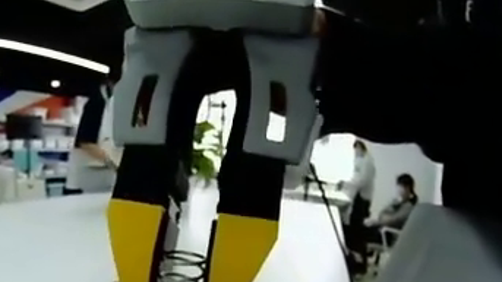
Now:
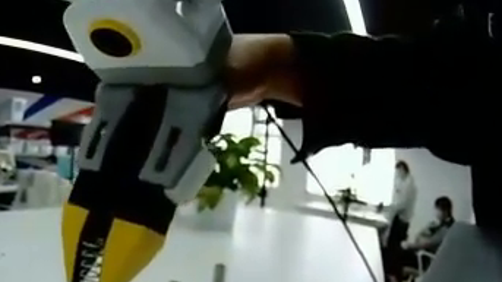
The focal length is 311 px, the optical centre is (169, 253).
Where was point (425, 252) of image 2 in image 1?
[388, 228]
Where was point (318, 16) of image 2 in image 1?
hidden
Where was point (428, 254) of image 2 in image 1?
[391, 230]
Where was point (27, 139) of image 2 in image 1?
out of view
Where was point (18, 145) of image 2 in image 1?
out of view
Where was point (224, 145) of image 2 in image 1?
hidden
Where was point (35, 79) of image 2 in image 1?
out of view
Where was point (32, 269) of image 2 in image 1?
out of view
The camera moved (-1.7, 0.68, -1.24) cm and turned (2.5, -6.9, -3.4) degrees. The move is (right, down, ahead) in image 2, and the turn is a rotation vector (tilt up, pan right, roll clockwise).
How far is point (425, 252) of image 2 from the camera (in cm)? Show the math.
In image 1: (388, 228)
Lens distortion: too large to triangulate
Depth by eye ≈ 230.1 cm
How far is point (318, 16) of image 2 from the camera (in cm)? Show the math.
In image 1: hidden, so can't triangulate
Depth by eye ≈ 232.7 cm
